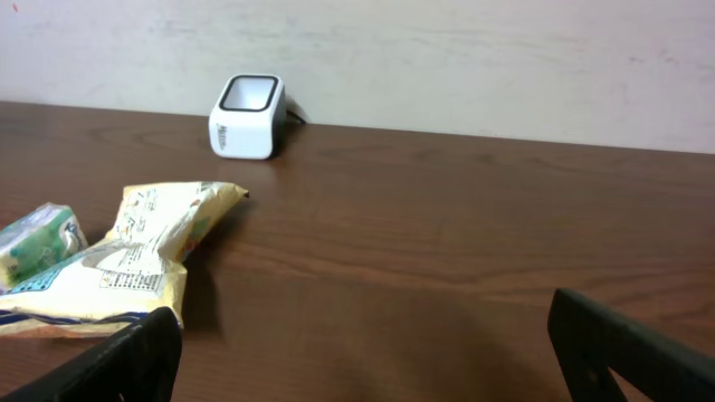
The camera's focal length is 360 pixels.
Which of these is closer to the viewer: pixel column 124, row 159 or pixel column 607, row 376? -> Pixel column 607, row 376
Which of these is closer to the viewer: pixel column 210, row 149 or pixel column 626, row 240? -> Pixel column 626, row 240
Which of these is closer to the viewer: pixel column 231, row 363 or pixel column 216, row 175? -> Pixel column 231, row 363
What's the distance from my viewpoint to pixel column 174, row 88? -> 611 mm
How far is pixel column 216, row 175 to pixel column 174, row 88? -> 253 mm
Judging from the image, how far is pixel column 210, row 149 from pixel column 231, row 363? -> 353 mm
